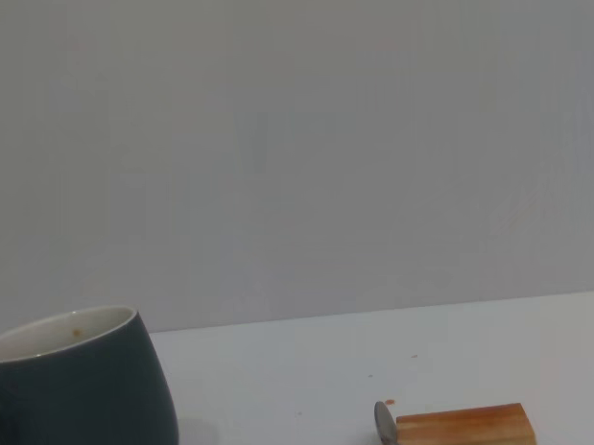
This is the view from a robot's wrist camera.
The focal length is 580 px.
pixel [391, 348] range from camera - 431 millimeters
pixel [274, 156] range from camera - 509 millimeters
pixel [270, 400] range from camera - 379 millimeters
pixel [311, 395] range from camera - 375 millimeters
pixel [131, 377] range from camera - 280 millimeters
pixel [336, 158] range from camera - 501 millimeters
